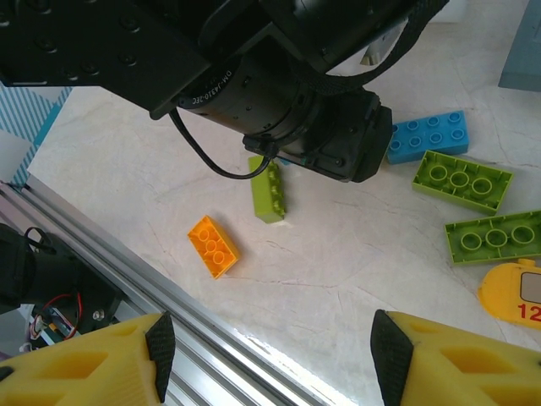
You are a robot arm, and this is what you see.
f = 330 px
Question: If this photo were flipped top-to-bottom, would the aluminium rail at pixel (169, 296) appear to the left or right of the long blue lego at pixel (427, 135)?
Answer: left

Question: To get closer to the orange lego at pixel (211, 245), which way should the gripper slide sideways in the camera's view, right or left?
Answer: left

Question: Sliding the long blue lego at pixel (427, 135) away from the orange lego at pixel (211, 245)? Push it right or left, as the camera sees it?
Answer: right

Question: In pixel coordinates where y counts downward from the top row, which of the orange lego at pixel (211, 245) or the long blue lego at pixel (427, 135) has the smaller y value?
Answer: the long blue lego

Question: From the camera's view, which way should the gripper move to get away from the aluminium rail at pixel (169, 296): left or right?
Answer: right

